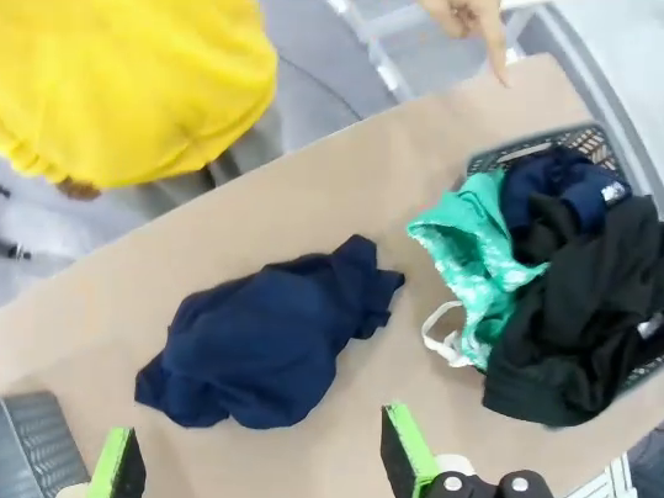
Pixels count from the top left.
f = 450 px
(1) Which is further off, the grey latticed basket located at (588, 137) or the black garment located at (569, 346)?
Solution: The grey latticed basket.
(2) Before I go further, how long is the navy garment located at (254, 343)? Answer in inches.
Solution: About 11.7in.
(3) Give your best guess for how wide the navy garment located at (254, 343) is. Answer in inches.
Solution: About 6.7in.
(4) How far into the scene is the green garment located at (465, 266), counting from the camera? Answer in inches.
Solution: About 15.5in.
